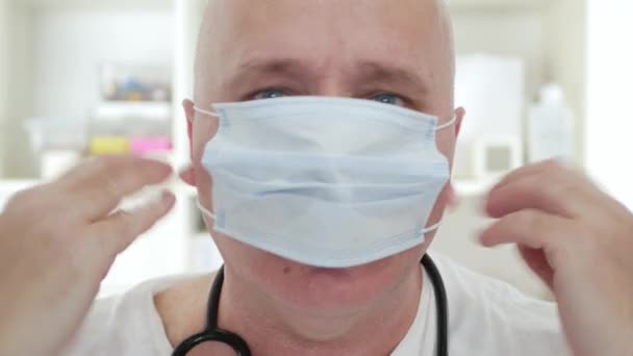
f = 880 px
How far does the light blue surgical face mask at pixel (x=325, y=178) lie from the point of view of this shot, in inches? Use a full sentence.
From where the picture was taken, the light blue surgical face mask at pixel (x=325, y=178) is about 20.5in away.
